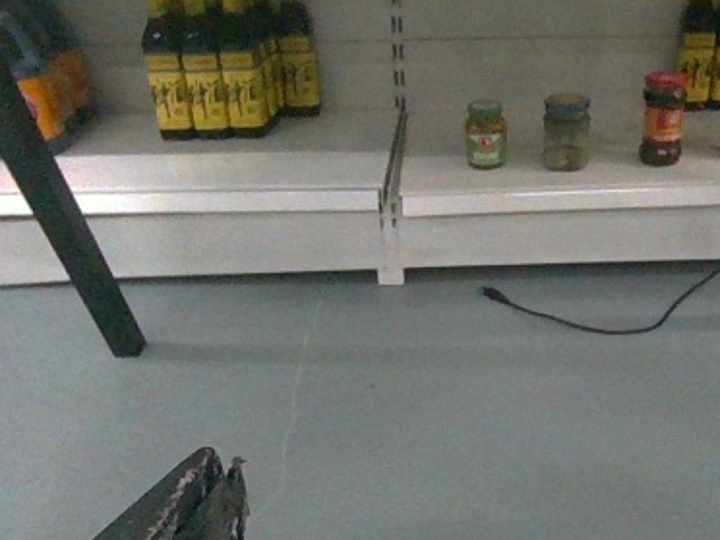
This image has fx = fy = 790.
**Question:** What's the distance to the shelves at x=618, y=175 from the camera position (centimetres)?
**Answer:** 114.5 centimetres

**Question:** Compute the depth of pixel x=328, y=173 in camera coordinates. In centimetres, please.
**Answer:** 121.3 centimetres

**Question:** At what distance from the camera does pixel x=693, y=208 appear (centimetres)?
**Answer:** 111.0 centimetres

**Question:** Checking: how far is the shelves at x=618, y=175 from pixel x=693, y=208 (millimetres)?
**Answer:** 123 millimetres

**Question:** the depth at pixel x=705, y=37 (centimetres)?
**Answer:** 130.3 centimetres

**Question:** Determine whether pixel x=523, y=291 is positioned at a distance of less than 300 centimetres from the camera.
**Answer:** yes

